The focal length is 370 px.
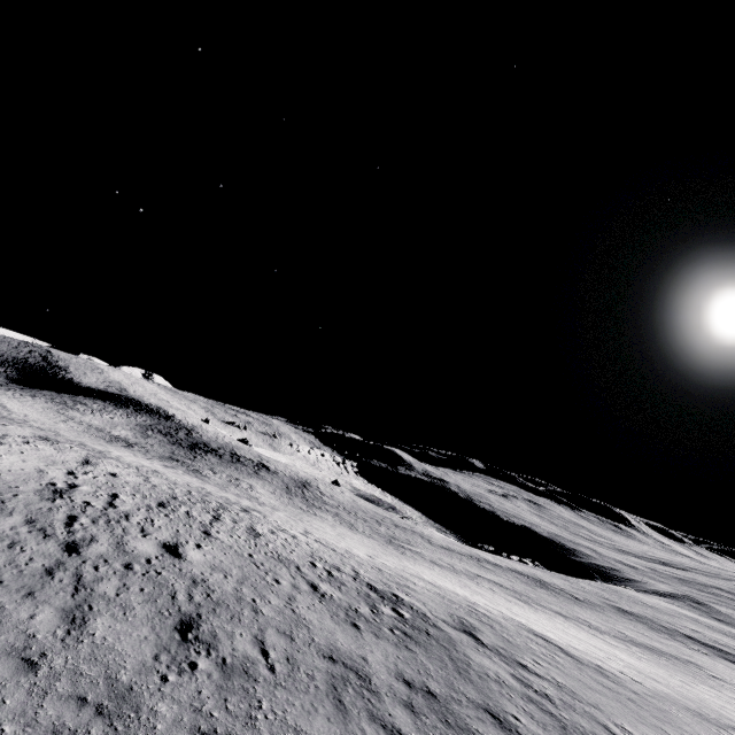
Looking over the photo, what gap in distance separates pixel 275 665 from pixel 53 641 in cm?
483

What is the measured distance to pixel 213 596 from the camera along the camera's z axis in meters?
11.3

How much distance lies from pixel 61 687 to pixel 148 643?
6.33 ft

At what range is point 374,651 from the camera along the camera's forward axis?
36.8 ft

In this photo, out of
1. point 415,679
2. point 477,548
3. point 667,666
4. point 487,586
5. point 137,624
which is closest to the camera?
point 137,624

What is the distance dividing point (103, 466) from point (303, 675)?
61.1 ft

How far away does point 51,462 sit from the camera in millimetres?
18484

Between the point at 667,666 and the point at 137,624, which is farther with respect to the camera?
the point at 667,666

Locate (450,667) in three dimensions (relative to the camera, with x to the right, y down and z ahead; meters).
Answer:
(2.67, 9.63, 11.78)

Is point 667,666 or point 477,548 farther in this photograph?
point 477,548

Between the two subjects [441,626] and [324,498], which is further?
[324,498]

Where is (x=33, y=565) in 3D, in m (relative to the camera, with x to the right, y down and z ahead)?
(-9.04, 5.37, 9.96)

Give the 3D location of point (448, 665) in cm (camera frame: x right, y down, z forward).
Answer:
(262, 964, 1188)

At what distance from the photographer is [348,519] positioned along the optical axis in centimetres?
4978

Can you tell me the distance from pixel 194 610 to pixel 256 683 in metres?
3.07

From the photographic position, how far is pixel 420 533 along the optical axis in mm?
57094

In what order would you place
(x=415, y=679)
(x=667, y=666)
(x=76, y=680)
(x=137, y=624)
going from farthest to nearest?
(x=667, y=666), (x=415, y=679), (x=137, y=624), (x=76, y=680)

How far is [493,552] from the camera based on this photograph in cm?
6794

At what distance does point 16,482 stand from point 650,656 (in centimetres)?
4166

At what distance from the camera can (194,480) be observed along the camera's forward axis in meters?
37.1

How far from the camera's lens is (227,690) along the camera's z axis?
792 cm

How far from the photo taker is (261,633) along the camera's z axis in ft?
33.7

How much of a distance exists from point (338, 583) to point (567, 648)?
13151 millimetres
